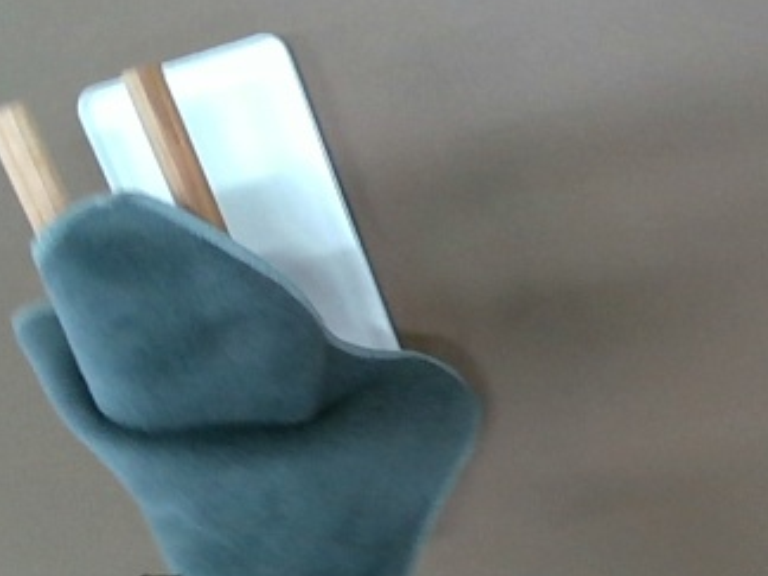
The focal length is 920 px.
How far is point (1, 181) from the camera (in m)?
0.455
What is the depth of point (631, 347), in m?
0.478
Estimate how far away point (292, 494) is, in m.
0.357
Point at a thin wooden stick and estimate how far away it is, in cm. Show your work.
Pixel: (145, 81)
Opposite edges: (139, 68), (205, 220)
Span in pixels = sqrt((205 - 139)**2 + (220 - 68)**2) = 166 px
Real span ~ 6.0 cm
Depth = focal length * real span / span in pixels = 920 * 6.0 / 166 = 33.3 cm
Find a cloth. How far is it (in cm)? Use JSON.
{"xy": [288, 456], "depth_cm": 35.5}
